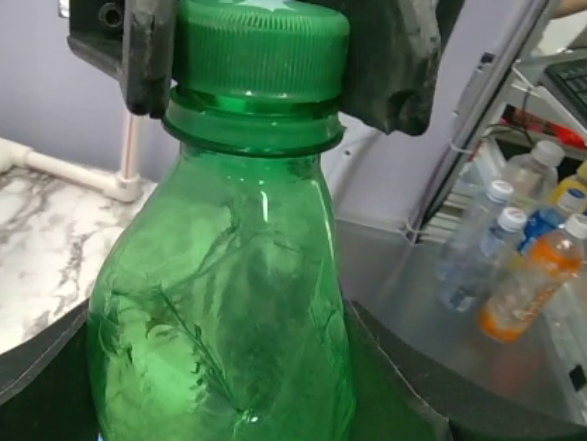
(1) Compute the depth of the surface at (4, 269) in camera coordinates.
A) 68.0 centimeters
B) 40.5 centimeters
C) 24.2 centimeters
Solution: A
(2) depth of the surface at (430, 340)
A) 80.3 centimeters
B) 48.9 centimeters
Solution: A
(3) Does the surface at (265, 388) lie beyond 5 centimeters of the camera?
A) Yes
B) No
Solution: A
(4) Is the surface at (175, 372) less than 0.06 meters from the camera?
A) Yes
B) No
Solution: B
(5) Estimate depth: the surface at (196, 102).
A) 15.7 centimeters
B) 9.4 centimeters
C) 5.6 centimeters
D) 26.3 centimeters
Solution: B
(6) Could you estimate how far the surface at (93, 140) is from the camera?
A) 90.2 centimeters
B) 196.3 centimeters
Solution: A
